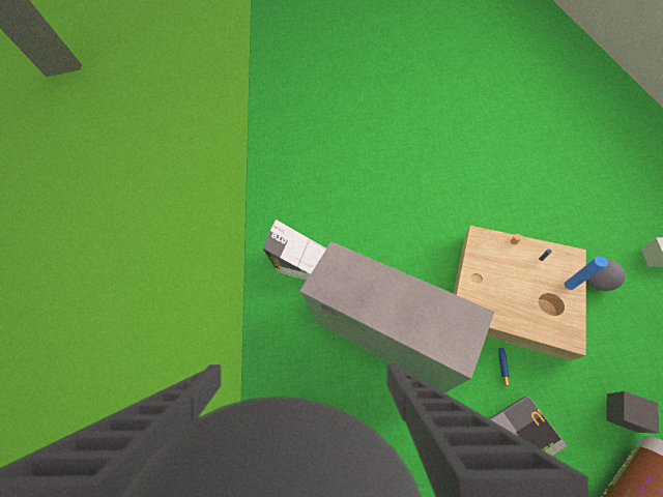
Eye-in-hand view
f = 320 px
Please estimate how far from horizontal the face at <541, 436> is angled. 0°.
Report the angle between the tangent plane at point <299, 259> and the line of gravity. 52°.
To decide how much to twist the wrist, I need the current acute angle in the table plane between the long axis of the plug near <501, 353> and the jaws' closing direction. 83°.
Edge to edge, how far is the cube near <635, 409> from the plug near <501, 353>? 10.5 cm.
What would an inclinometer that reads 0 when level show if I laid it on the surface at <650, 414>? 0°.
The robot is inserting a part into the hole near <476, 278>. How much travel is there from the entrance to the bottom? 0.4 cm.
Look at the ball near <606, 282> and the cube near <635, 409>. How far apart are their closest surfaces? 12.7 cm.
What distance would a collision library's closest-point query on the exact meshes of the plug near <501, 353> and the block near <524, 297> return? 1.1 cm.
